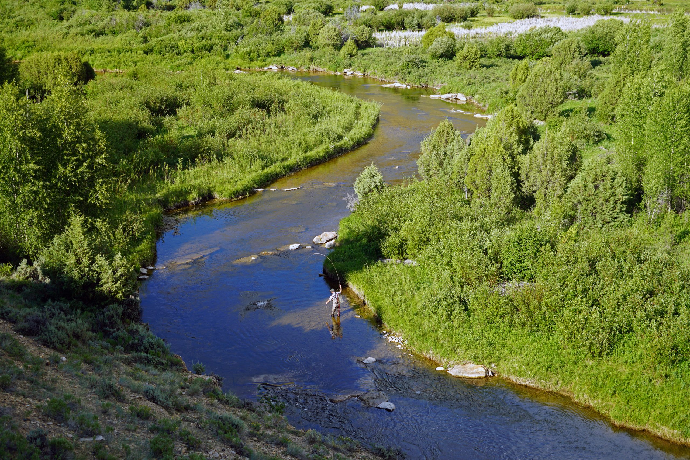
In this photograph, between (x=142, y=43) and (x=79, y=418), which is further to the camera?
(x=142, y=43)

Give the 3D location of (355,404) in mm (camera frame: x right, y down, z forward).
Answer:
(295, 4719, 14117)

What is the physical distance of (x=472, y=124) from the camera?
44.2m

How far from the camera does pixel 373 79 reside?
68562 mm

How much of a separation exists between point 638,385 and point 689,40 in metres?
32.2

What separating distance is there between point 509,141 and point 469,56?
137 ft

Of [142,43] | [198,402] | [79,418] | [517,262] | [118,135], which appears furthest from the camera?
[142,43]

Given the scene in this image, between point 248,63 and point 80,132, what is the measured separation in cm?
6026

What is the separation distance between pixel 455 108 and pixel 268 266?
118 feet

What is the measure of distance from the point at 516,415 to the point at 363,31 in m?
74.9

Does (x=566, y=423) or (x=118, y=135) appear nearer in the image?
(x=566, y=423)

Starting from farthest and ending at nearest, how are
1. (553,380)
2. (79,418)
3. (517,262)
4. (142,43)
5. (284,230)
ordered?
(142,43)
(284,230)
(517,262)
(553,380)
(79,418)

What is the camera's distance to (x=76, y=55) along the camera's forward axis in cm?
4953

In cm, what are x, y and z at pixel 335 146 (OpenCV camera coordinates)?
(-67, -602, 3766)

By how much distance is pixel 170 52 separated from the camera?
75188 millimetres

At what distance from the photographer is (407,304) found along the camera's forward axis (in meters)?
18.0

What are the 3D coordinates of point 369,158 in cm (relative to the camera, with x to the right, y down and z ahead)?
(173, -503, 3669)

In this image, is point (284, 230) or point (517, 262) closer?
point (517, 262)

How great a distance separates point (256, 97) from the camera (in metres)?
43.8

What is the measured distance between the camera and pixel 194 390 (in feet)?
41.1

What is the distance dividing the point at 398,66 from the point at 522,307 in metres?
55.7

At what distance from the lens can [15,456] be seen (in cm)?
745

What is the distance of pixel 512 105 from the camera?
1093 inches
